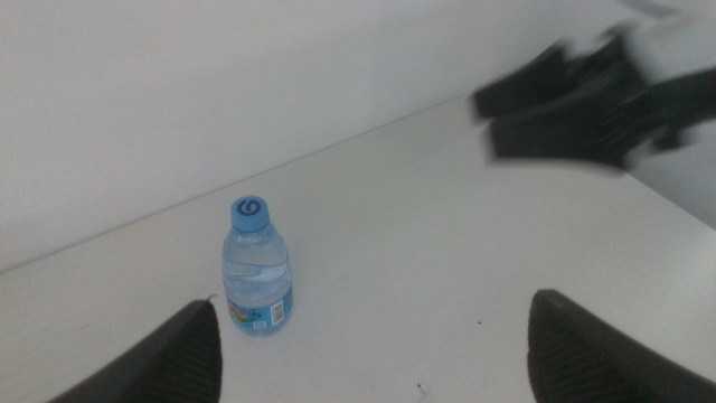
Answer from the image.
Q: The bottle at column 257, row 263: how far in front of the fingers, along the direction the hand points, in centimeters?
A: 31
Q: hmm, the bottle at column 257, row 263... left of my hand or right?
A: left
